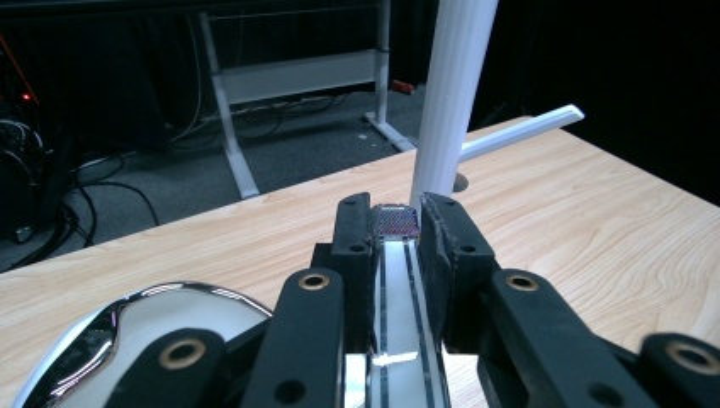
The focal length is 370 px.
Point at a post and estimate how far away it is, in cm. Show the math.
Location: (450, 94)
Edges: (424, 98), (471, 106)
Apparent span = √((471 − 424)² + (106 − 98)²) = 48 px
Physical span ≈ 1.9 cm
Distance from the camera = focal length × physical span / apparent span = 370 × 1.9 / 48 = 14.6 cm
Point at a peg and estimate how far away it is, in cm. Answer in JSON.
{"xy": [522, 128], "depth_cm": 14.9}
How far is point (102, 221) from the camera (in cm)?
133.1
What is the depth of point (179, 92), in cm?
163.5
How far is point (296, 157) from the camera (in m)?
1.65
